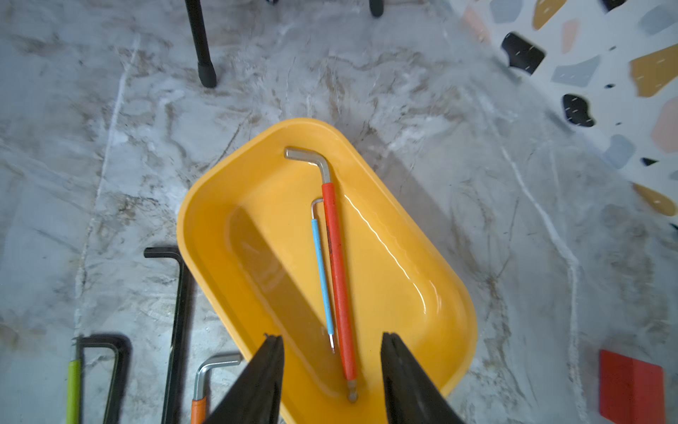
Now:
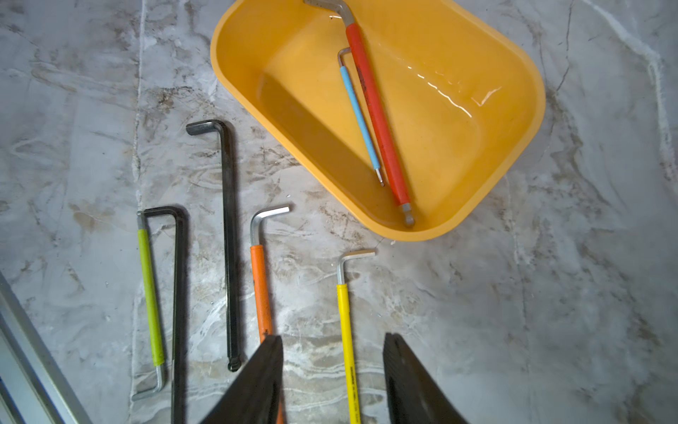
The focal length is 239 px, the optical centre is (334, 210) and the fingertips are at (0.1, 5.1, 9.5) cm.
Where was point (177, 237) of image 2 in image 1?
[114, 373]
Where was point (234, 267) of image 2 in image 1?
[172, 416]
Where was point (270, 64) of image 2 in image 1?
[245, 199]
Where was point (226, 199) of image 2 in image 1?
[175, 338]
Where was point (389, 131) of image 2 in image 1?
[346, 298]
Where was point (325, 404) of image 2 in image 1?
out of view
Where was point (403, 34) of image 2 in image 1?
[373, 203]
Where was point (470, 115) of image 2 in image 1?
[421, 295]
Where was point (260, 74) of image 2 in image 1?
[233, 208]
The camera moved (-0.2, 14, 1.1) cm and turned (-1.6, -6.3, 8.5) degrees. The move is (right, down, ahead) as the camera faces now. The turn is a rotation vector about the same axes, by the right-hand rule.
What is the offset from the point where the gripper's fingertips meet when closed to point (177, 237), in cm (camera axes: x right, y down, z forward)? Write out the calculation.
Match in image 1: (114, 373)
Lens distortion: small
Corrected for the turn = (114, 373) rotated by (1.6, 6.3, -8.5) degrees = (184, 376)
Parallax in y = 376 - 237 = 139 px
Pixels from centre = 376 - 210 = 166 px
Depth = (focal length * move down - pixels from centre * move ahead) / parallax = (239 * 14 - 166 * 1.1) / 139 = (3346 - 182.6) / 139 = 3163.4 / 139 = 22.8 cm
Right of the camera = (x - centre x) * depth / focal length = (177 - 334) * 22.8 / 239 = -15.0 cm
Down from the camera = (y - centre y) * depth / focal length = (237 - 210) * 22.8 / 239 = 2.6 cm
Offset = (right, down, depth) - fingertips = (-15.0, 2.6, 22.8) - (0.1, 5.1, 9.5) = (-15.1, -2.5, 13.3) cm
Between the fingers? no
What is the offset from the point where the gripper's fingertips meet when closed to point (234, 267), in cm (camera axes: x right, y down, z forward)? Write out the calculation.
Match in image 1: (172, 416)
Lens distortion: small
Corrected for the turn = (172, 416) rotated by (1.6, 6.3, -8.5) degrees = (239, 411)
Parallax in y = 411 - 267 = 144 px
Pixels from centre = 411 - 210 = 201 px
Depth = (focal length * move down - pixels from centre * move ahead) / parallax = (239 * 14 - 201 * 1.1) / 144 = (3346 - 221.1) / 144 = 3124.9 / 144 = 21.7 cm
Right of the camera ≈ -9.1 cm
Down from the camera ≈ 4.9 cm
Offset = (right, down, depth) - fingertips = (-9.1, 4.9, 21.7) - (0.1, 5.1, 9.5) = (-9.2, -0.2, 12.2) cm
Between the fingers? no
